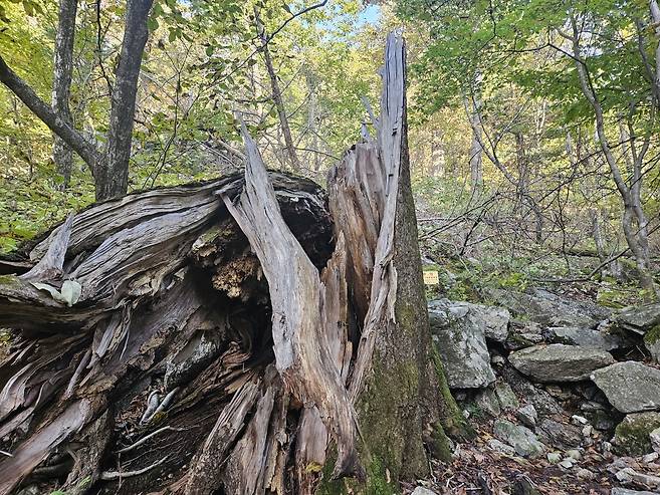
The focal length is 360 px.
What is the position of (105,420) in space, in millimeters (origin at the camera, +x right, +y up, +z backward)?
(-1471, -1136, -2377)

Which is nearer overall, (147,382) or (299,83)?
(147,382)

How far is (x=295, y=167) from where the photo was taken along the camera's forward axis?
8361 millimetres

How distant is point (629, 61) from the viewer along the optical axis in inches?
202

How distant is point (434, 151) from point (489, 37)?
65.3ft

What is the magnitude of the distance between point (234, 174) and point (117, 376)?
5.80ft

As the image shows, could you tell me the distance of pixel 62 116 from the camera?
3618 millimetres

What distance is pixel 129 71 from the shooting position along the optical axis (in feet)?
11.7

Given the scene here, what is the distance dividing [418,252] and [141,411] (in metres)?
2.82

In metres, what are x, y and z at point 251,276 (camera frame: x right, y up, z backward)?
(-0.64, -0.24, -2.96)

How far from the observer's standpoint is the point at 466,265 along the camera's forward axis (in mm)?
6636

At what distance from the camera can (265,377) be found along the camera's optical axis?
271cm

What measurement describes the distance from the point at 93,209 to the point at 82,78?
6.20 metres

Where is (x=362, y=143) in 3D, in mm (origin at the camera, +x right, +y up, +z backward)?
(315, 1019, -3525)

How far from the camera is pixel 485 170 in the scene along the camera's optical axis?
18.4 meters

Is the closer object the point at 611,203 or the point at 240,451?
the point at 240,451

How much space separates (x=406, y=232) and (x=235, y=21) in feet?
11.3

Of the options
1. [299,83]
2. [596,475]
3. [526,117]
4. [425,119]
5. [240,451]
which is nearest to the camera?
[240,451]

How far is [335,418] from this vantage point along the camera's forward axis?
1.84 meters

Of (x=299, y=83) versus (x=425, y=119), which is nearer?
(x=425, y=119)

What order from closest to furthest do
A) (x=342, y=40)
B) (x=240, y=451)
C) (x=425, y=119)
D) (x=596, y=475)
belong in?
(x=240, y=451) < (x=596, y=475) < (x=425, y=119) < (x=342, y=40)

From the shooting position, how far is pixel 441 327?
11.8 feet

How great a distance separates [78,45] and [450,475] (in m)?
8.53
